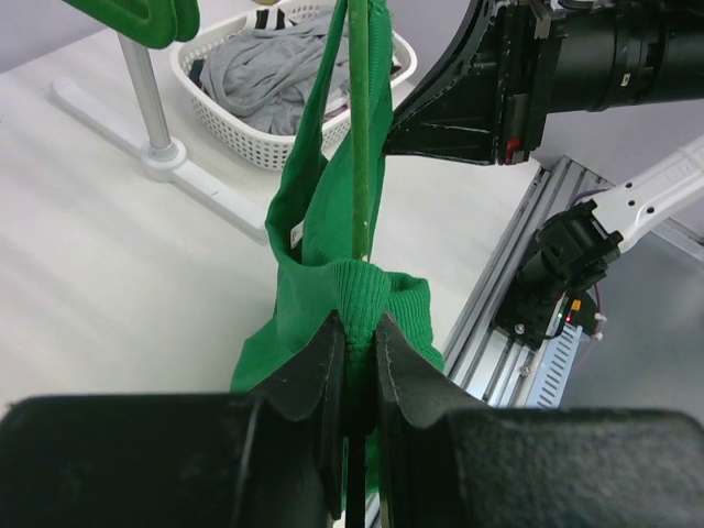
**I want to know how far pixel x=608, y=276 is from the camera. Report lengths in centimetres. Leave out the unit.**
65.4

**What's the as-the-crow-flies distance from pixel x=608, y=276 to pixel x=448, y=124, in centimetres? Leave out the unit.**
51.3

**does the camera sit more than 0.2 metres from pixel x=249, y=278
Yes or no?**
Yes.

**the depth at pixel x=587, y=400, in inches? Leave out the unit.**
21.1

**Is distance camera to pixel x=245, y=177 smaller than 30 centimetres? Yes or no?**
No.

